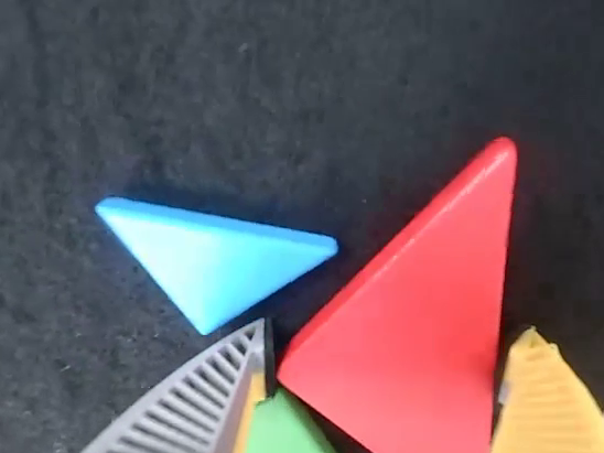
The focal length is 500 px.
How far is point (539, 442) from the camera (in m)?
0.087
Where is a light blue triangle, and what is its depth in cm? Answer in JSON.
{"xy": [216, 260], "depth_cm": 9.7}
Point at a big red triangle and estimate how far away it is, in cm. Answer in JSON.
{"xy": [418, 319], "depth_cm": 10.5}
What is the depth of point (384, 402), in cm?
11.2
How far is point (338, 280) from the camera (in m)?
0.108
